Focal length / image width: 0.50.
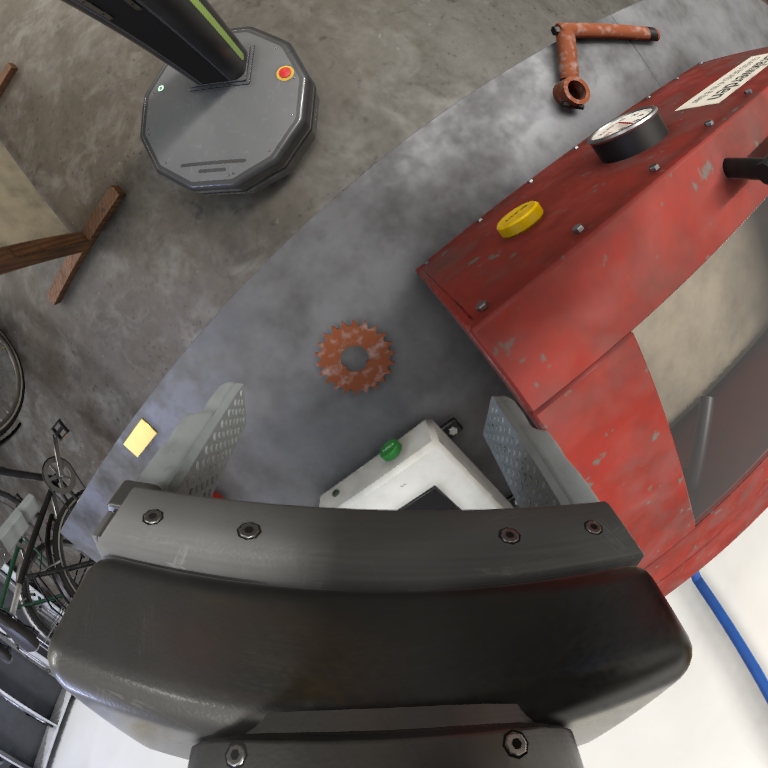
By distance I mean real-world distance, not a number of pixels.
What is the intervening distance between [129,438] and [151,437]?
0.141ft

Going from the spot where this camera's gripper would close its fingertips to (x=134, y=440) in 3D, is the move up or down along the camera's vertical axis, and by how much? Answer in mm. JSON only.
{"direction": "down", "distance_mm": 73}

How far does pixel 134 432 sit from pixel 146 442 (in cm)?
2.4

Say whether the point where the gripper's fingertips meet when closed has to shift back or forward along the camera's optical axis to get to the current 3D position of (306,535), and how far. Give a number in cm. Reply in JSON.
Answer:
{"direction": "back", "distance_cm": 9.6}

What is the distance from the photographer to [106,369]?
1.352 m

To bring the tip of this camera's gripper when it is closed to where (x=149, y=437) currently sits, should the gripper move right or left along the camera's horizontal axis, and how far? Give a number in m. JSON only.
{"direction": "left", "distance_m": 0.335}

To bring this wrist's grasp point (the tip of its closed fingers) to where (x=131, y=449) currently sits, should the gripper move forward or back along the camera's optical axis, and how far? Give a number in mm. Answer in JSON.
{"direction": "forward", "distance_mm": 333}

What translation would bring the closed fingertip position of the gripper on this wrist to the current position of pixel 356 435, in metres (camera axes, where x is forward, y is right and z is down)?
(0.341, -0.029, 0.056)

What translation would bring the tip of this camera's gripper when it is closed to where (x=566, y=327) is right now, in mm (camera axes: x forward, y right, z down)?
(26, 105, -41)

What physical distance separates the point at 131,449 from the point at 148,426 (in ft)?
0.206

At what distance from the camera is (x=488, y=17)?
880 mm

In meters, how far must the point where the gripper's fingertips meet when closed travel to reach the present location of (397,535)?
0.096

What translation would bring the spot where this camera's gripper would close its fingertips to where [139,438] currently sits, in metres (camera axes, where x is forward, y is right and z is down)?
(0.325, -0.354, 0.069)

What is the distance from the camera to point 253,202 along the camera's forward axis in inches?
45.03

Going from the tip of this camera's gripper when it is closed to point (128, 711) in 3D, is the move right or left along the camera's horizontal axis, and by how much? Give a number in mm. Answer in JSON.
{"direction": "left", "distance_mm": 29}

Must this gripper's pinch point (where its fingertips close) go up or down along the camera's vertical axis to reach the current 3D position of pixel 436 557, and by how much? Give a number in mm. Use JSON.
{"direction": "down", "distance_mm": 20}

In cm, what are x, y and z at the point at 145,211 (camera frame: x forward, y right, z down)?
(111.4, -86.0, -62.2)

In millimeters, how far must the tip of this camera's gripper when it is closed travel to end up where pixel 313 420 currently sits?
341

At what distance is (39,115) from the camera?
85.7cm

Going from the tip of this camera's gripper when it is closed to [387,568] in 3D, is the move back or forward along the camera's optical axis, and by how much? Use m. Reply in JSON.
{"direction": "back", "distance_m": 0.102}
